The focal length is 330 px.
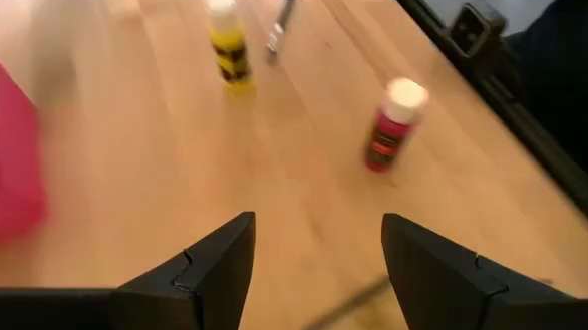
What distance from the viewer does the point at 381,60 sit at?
1.283 feet

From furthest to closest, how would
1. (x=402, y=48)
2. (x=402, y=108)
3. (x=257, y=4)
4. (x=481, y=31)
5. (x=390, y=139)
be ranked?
(x=257, y=4)
(x=402, y=48)
(x=481, y=31)
(x=390, y=139)
(x=402, y=108)

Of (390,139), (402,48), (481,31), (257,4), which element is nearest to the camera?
(390,139)

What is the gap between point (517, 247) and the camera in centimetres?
28.6

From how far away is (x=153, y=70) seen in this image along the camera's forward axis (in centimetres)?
38.4

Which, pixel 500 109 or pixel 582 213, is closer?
pixel 582 213

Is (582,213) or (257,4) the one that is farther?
(257,4)

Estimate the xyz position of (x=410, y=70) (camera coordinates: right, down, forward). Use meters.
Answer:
(0.137, -0.111, 0.384)

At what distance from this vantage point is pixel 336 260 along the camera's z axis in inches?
11.02

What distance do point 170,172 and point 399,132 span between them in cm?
21.9

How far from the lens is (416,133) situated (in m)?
0.342

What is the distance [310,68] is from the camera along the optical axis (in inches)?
15.14

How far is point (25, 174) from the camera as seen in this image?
28.5 centimetres

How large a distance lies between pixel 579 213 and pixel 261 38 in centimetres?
38.2

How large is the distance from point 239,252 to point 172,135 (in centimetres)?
28.6

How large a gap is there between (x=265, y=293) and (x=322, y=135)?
0.164m

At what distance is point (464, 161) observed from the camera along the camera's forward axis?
1.070ft

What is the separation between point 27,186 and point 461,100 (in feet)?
1.442

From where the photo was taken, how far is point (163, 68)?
1.264 feet

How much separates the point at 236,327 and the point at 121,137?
1.026 feet

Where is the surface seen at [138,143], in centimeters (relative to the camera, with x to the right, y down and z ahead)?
(-16.2, -2.2, 33.6)

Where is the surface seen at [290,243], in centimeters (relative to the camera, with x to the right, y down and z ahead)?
(-0.3, 6.9, 28.7)

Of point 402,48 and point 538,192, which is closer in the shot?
point 538,192
